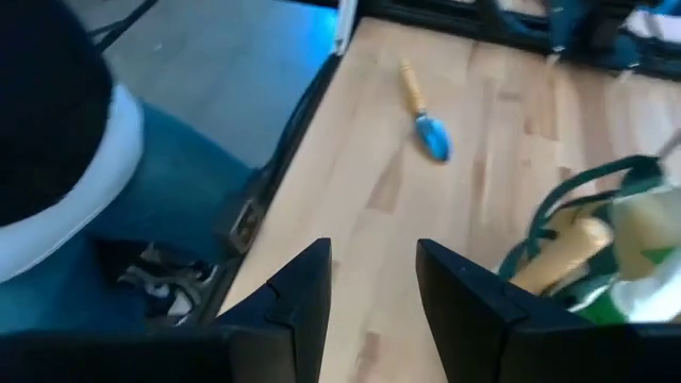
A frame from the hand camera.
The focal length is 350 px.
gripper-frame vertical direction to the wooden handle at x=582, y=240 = down
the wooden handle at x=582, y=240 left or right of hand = right
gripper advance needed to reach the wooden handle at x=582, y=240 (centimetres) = 7.3
